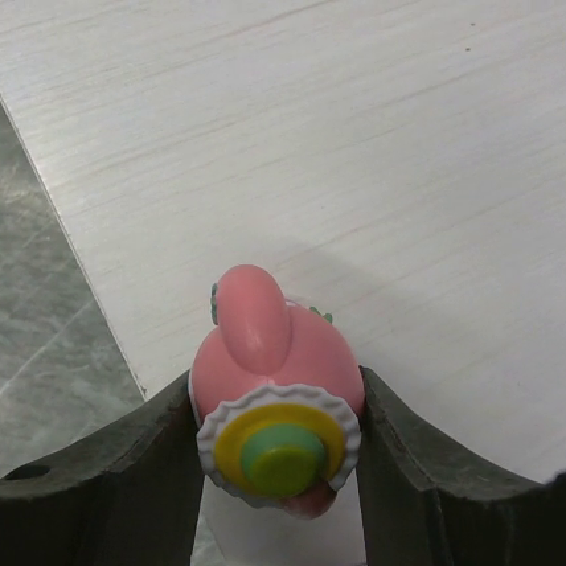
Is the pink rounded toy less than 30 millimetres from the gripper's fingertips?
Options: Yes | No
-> No
